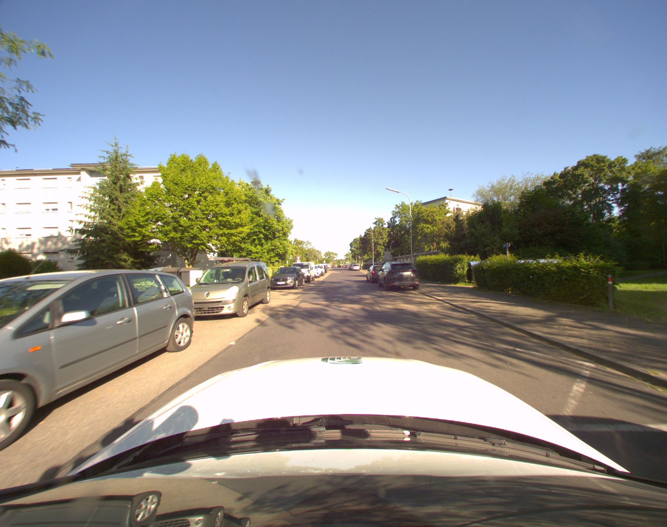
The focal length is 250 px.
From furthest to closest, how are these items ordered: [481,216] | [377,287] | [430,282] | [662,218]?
1. [662,218]
2. [481,216]
3. [430,282]
4. [377,287]

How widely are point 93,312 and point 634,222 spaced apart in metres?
47.3

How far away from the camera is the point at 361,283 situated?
802 inches

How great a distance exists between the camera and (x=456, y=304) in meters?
9.14

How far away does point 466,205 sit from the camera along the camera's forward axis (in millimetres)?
61786

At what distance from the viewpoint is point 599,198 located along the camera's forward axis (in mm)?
31705

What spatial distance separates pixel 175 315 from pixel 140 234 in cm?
1700

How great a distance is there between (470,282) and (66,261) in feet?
129

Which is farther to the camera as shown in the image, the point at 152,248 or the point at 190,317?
the point at 152,248

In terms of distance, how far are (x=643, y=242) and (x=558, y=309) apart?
110ft

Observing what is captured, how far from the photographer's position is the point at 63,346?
9.10 ft

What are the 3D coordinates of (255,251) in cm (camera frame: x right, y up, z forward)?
(-920, 114, 2782)

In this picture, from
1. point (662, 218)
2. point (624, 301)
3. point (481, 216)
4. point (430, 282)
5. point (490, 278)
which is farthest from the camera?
point (662, 218)

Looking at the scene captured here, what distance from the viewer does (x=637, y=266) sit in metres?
27.9

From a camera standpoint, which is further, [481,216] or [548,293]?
[481,216]

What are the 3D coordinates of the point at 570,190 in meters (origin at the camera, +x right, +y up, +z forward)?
(32.82, 10.00, 35.26)

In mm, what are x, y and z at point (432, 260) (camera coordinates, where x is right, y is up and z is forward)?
(7330, 121, 19281)

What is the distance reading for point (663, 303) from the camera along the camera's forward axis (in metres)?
6.80

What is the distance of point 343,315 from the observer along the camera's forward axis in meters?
7.74

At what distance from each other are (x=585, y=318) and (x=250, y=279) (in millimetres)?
9544

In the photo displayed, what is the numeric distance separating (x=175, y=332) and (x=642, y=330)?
917 centimetres

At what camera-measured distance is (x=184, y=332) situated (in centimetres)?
492

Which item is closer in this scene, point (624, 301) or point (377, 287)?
point (624, 301)
